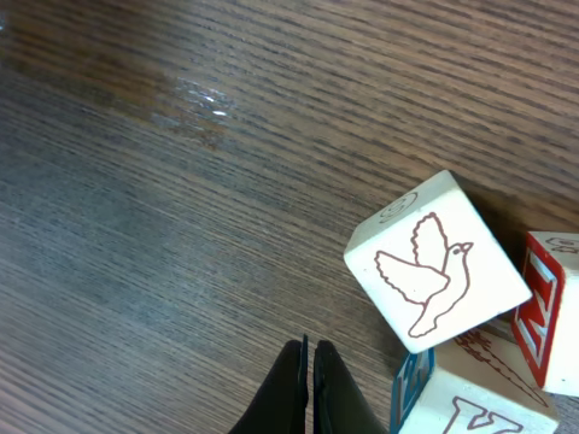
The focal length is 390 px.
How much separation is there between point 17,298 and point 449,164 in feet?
0.57

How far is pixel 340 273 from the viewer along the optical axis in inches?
4.76

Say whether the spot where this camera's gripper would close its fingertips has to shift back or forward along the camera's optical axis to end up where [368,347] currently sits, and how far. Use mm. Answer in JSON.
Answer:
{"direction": "forward", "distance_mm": 30}

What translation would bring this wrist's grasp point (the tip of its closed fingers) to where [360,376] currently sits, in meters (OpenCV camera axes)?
(0.019, 0.018, 0.033)

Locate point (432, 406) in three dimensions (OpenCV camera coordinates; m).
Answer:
(0.034, 0.045, 0.091)

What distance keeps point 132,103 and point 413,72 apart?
0.285 ft

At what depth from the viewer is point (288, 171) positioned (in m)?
0.12

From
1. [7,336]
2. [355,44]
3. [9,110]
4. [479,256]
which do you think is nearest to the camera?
[479,256]

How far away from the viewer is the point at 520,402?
8.6 centimetres

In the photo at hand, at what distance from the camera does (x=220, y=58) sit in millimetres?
115

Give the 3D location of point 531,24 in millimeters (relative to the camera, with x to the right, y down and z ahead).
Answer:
(59, -47, 91)

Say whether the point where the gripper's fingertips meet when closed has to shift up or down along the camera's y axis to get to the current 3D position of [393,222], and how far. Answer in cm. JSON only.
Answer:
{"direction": "up", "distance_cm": 3.3}

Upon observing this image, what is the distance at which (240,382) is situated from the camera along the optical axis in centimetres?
14.3

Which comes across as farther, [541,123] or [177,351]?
[177,351]

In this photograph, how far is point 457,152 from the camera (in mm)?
103

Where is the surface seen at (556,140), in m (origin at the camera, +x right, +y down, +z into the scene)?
(0.068, -0.020, 0.095)

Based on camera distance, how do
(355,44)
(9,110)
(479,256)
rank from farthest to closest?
(9,110) > (355,44) > (479,256)

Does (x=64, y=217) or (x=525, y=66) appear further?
(x=64, y=217)

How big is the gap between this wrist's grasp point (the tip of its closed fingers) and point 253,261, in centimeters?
4.3

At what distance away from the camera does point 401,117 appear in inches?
4.13

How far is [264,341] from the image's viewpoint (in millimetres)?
135

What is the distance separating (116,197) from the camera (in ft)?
0.45

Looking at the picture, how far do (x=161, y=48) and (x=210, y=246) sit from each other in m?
0.06

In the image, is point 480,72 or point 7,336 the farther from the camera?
point 7,336

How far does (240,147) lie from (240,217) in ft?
0.07

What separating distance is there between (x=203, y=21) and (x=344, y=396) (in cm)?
10.6

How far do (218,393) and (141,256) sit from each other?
2.30 inches
